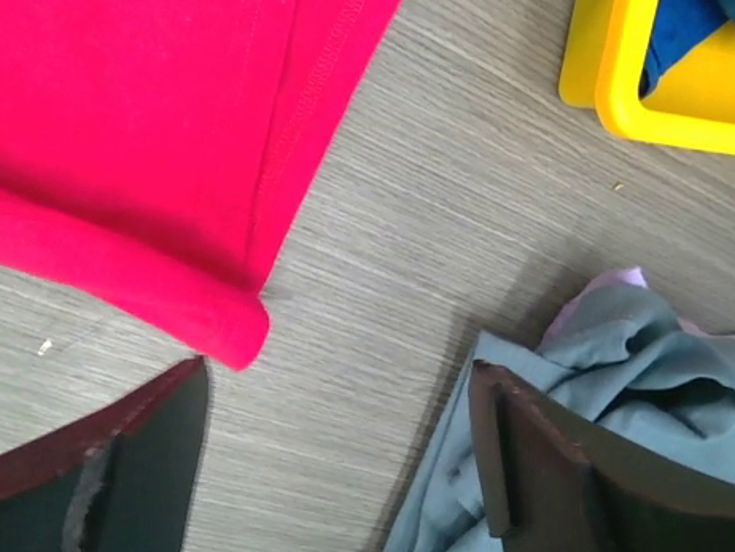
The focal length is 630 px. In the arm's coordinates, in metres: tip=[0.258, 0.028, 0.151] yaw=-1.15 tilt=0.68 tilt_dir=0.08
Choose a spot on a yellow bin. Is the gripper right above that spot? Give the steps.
Yellow bin: pixel (729, 99)
Spot straight below the gripper: (268, 267)
Gap right in the image: about 0.241 m
Gap up in the image: about 0.077 m
Image right, in the arm's axes = (cos(yaw), sin(yaw)) = (cos(-1.15), sin(-1.15)) = (0.408, -0.913)
Image up, in the arm's axes = (-sin(yaw), cos(yaw)) = (0.913, 0.408)
Move = gap right * image right + gap up * image up = 0.241 * (0.408, -0.913) + 0.077 * (0.913, 0.408) = (0.169, -0.189) m
New position = tip + move = (0.258, 0.028) + (0.169, -0.189) = (0.427, -0.161) m
Length of the move = sqrt(0.169^2 + (-0.189)^2) = 0.254 m
Lined up (within 0.02 m)? 0.254 >= 0.02, so no
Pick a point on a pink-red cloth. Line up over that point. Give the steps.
Pink-red cloth: pixel (93, 102)
Spot straight below the gripper: (268, 267)
Gap right in the image: about -0.066 m
Gap up in the image: about 0.068 m
Image right, in the arm's axes = (cos(yaw), sin(yaw)) = (cos(-1.15), sin(-1.15)) = (0.408, -0.913)
Image up, in the arm's axes = (-sin(yaw), cos(yaw)) = (0.913, 0.408)
Move = gap right * image right + gap up * image up = -0.066 * (0.408, -0.913) + 0.068 * (0.913, 0.408) = (0.035, 0.088) m
New position = tip + move = (0.258, 0.028) + (0.035, 0.088) = (0.293, 0.116) m
Length of the move = sqrt(0.035^2 + 0.088^2) = 0.095 m
Lined up before the move (within 0.02 m)? 0.095 >= 0.02, so no
